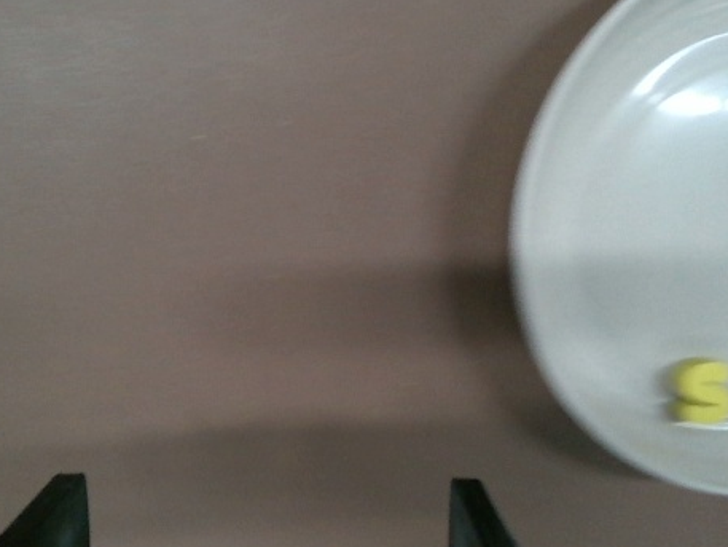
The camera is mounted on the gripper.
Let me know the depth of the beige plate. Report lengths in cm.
21.6 centimeters.
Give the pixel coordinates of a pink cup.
No pink cup in this image.
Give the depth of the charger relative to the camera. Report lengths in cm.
Not in this picture.
